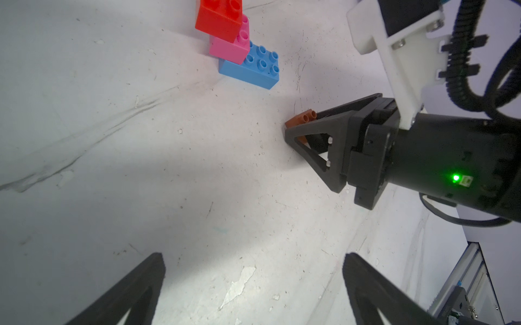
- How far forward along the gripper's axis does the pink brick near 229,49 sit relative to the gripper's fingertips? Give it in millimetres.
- about 120 millimetres
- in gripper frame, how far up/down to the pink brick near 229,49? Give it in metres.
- up 0.096 metres
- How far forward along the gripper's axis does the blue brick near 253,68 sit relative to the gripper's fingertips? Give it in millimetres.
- about 144 millimetres
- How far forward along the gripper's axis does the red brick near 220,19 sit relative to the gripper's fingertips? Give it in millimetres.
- about 99 millimetres
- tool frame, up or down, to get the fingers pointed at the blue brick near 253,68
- up
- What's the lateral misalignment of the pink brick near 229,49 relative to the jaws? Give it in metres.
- left 0.023 metres
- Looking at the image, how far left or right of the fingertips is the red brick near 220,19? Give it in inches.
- left 1.0 inches
